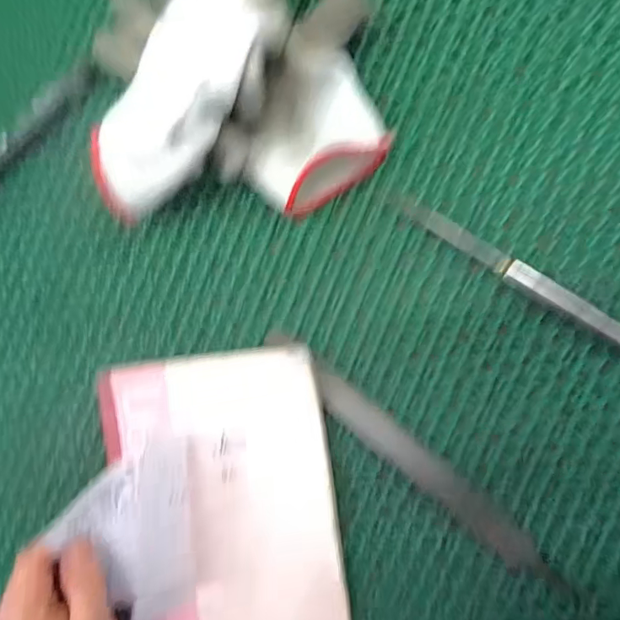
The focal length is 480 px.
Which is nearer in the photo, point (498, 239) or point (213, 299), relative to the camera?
point (498, 239)

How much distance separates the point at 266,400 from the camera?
0.306 meters

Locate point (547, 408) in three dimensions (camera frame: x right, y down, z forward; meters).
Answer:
(0.142, 0.059, 0.286)

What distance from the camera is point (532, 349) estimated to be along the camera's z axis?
0.286 meters

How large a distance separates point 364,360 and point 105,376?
0.176 meters

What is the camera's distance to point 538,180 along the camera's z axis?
287mm

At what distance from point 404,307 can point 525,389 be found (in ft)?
0.285

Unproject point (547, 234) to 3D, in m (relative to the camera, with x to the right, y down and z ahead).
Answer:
(0.142, -0.046, 0.286)

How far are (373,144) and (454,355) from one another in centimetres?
13.6

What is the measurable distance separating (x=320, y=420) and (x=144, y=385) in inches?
4.81

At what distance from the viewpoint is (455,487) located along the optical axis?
0.295 metres

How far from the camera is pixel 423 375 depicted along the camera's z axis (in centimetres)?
29.9

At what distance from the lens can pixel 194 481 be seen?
31.8 centimetres

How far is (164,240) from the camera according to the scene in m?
0.328

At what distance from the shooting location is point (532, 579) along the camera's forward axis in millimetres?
287

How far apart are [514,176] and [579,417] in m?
0.149

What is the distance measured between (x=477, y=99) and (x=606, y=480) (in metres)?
0.240

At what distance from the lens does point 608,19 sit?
0.280m

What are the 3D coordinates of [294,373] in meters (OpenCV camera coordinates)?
(-0.009, 0.039, 0.294)
